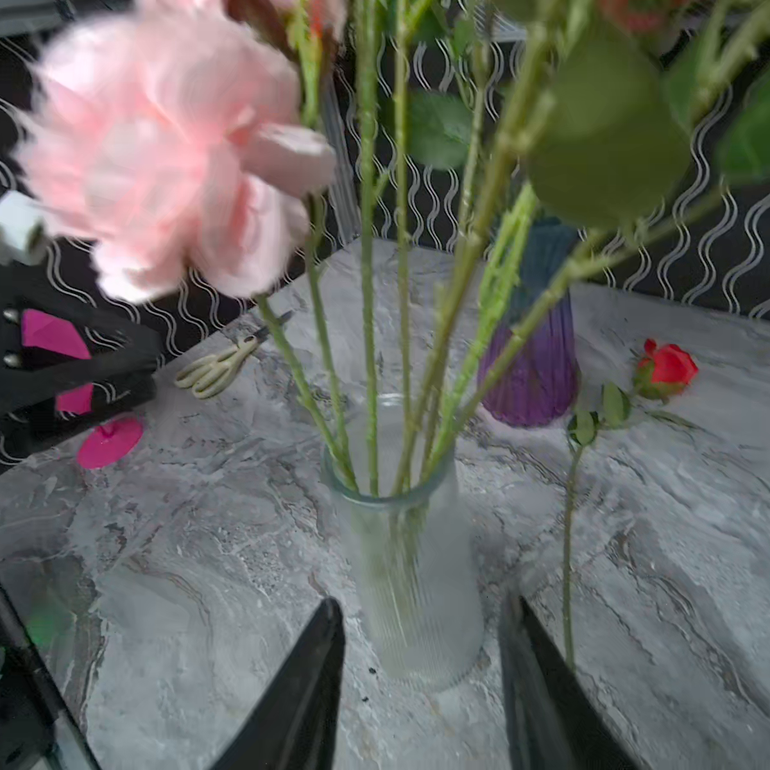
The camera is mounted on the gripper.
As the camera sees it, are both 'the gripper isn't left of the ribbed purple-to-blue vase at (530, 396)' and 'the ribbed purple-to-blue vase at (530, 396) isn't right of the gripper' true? no
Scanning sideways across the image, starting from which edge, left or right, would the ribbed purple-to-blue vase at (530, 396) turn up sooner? right
